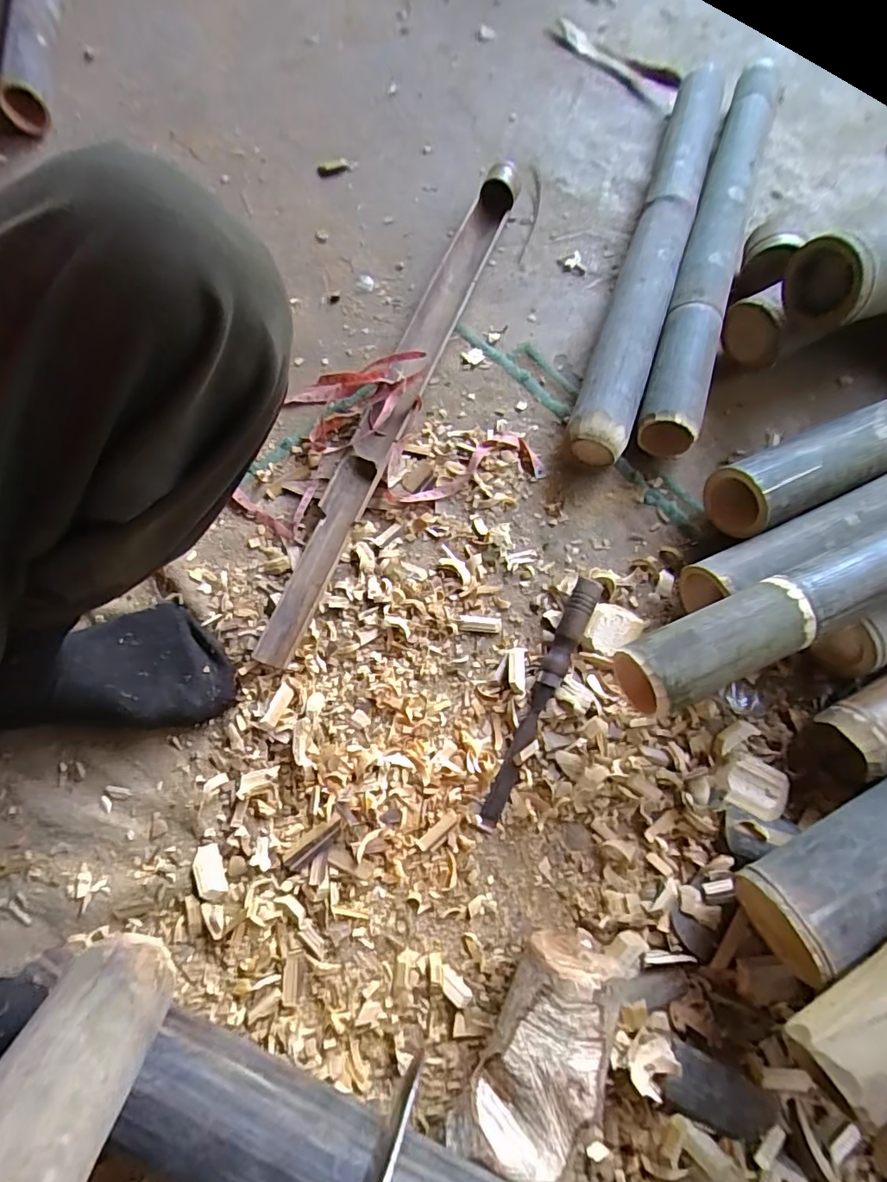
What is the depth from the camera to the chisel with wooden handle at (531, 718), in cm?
47.6
